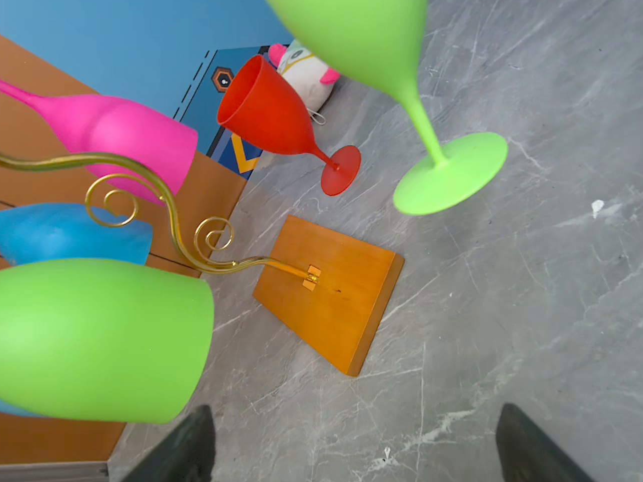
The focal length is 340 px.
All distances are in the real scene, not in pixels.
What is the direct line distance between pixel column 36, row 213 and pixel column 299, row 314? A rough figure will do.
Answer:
The Euclidean distance from pixel column 36, row 213 to pixel column 299, row 314 measures 25cm.
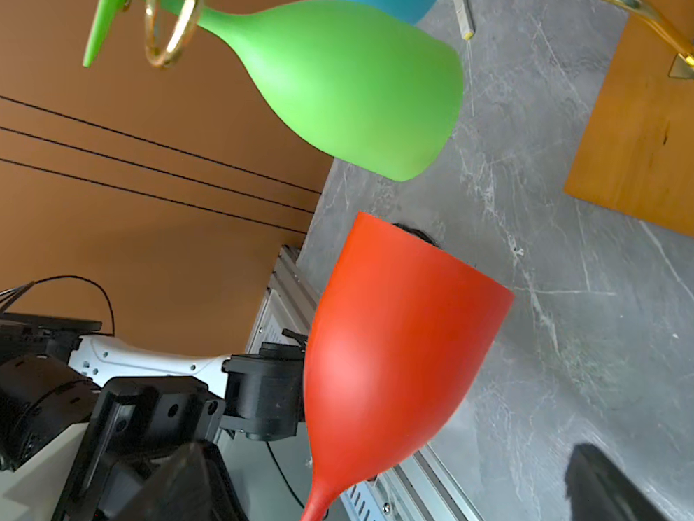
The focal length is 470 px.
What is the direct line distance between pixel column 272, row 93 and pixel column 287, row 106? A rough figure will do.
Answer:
The Euclidean distance from pixel column 272, row 93 to pixel column 287, row 106 measures 1cm.
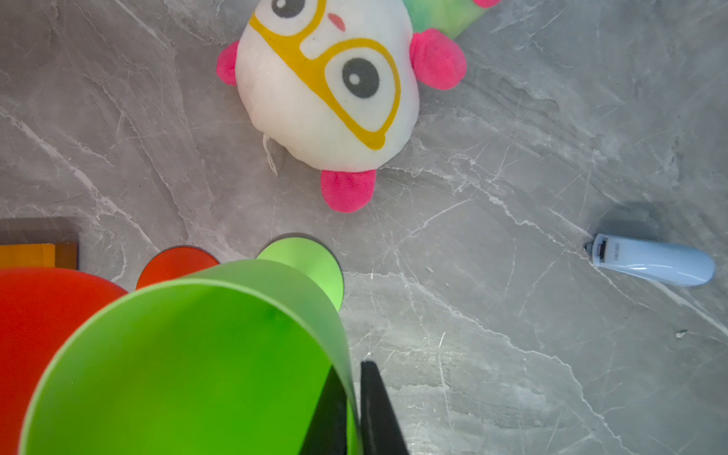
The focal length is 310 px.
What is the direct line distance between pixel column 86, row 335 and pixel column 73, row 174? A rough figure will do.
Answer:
The Euclidean distance from pixel column 86, row 335 to pixel column 73, row 174 measures 23cm.
